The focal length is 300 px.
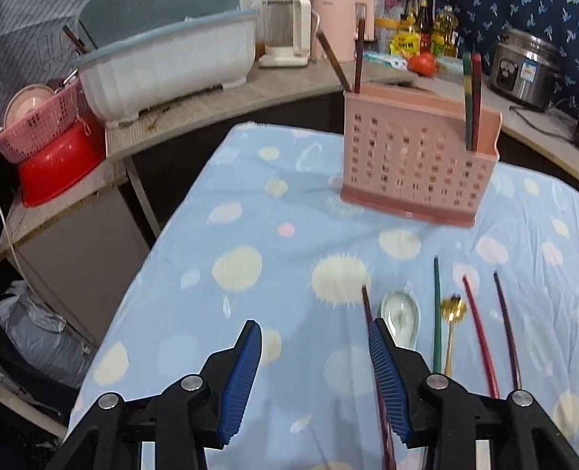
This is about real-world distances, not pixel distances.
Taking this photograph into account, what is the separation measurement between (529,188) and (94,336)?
1.064 meters

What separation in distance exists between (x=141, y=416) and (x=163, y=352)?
0.195 metres

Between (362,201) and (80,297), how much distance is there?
2.220ft

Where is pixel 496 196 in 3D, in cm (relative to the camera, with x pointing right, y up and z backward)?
(31.1, 6.3, -36.6)

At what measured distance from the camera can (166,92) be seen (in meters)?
0.531

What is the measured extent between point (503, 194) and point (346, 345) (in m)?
0.346

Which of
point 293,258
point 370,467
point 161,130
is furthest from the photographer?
point 161,130

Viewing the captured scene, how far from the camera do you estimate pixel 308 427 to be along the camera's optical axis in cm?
19.1

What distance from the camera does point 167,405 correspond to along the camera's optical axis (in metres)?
0.065

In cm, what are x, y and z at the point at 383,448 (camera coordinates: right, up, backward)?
(6.7, -16.1, -17.2)

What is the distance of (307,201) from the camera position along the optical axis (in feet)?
1.263

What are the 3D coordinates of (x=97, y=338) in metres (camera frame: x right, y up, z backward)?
(-0.556, -0.283, -0.679)

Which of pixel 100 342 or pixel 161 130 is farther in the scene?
pixel 100 342

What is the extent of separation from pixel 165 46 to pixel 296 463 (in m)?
0.651

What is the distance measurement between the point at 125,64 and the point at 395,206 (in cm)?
53.9

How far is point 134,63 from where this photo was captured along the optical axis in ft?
1.440

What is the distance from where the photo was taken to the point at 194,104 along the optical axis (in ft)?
1.820

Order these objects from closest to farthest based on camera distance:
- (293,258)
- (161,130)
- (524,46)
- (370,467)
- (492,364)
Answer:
(370,467) → (492,364) → (293,258) → (161,130) → (524,46)

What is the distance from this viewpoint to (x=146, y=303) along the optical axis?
10.97 inches

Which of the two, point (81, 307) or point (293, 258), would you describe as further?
point (81, 307)

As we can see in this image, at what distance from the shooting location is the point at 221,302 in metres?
0.278

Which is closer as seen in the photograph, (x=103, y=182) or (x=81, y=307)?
(x=103, y=182)

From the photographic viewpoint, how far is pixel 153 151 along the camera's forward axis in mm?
523
